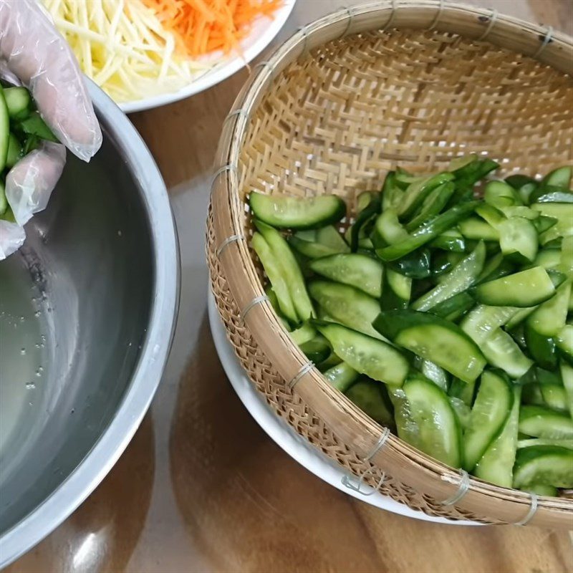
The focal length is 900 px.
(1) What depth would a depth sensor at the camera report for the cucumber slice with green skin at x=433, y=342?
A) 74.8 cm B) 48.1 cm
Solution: B) 48.1 cm
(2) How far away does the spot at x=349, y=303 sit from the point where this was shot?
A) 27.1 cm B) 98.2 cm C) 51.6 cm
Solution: C) 51.6 cm
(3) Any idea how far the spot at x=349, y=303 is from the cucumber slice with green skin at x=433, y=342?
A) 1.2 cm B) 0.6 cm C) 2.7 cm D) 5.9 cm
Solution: D) 5.9 cm
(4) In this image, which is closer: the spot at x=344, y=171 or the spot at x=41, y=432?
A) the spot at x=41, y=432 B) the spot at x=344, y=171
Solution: A) the spot at x=41, y=432
